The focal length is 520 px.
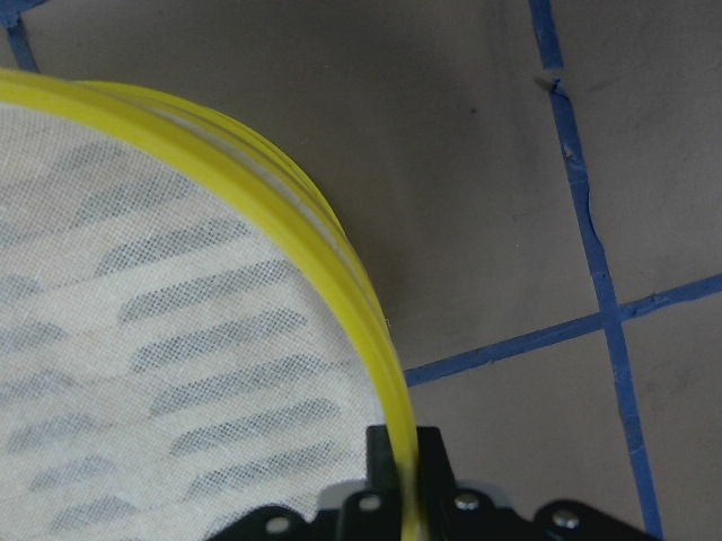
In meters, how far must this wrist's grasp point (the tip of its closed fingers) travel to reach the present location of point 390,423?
0.033

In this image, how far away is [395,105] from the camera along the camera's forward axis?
259 millimetres

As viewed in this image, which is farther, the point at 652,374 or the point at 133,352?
the point at 652,374

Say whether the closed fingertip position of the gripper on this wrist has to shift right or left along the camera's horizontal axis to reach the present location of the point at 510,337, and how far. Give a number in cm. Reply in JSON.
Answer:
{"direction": "right", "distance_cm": 6.8}

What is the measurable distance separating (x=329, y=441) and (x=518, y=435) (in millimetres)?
170

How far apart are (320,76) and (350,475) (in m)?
0.183

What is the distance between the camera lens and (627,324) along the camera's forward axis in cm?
28.6

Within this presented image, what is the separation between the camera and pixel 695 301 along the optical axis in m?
0.284

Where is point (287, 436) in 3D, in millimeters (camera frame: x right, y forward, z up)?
(-24, 166, -53)

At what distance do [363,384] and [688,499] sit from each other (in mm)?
267

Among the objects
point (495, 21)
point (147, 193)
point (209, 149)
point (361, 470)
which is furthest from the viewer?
point (495, 21)

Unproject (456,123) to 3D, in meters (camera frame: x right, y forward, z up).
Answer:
(0.046, 0.262, 0.073)

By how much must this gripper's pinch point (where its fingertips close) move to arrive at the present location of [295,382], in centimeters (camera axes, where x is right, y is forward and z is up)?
(-3.3, 0.2, 2.3)

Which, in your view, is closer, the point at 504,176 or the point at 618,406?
the point at 504,176

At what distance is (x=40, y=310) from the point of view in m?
0.156

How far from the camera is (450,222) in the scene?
0.272m

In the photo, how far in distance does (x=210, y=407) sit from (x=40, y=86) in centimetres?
10.1

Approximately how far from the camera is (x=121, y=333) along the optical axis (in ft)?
0.522

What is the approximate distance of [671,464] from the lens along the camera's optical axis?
1.003 ft

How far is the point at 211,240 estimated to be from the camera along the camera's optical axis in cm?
15.1

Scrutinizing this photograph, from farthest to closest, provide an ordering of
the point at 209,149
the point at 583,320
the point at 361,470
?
the point at 583,320 → the point at 361,470 → the point at 209,149

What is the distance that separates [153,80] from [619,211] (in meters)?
0.243

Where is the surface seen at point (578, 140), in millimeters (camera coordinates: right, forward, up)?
(108, 265, 66)

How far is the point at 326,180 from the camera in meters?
0.265

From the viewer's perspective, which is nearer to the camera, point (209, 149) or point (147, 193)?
point (209, 149)

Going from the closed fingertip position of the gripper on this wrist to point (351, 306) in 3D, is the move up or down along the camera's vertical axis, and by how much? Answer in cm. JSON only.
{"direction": "up", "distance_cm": 4.9}

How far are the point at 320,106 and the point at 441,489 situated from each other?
7.62 inches
